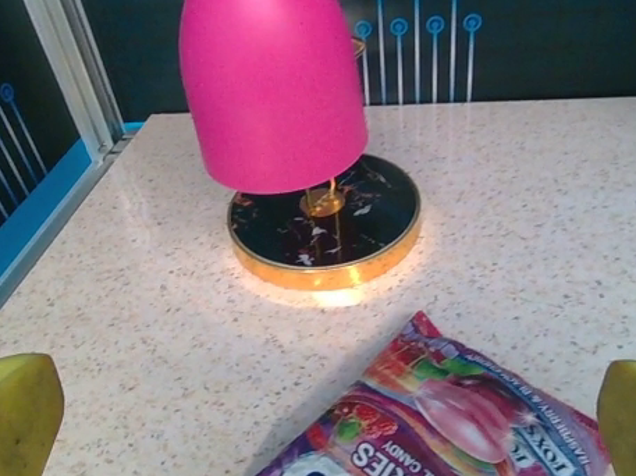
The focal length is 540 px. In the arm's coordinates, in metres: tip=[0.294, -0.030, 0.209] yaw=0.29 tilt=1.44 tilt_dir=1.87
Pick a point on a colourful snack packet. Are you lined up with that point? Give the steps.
Colourful snack packet: pixel (439, 439)
Spot straight below the gripper: below the image
Offset right in the image ≈ 0.038 m
Offset up in the image ≈ 0.087 m
Image right, in the arm's axes = (cos(yaw), sin(yaw)) = (cos(0.29), sin(0.29)) = (0.958, 0.286)
Image up, in the arm's axes = (-sin(yaw), cos(yaw)) = (-0.286, 0.958)
Move = offset right * image right + offset up * image up = 0.038 * (0.958, 0.286) + 0.087 * (-0.286, 0.958) = (0.012, 0.094) m
New position = tip + move = (0.294, -0.030) + (0.012, 0.094) = (0.306, 0.064) m
Distance to move = sqrt(0.012^2 + 0.094^2) = 0.095 m
Lined up (within 0.02 m)? 0.095 >= 0.02, so no
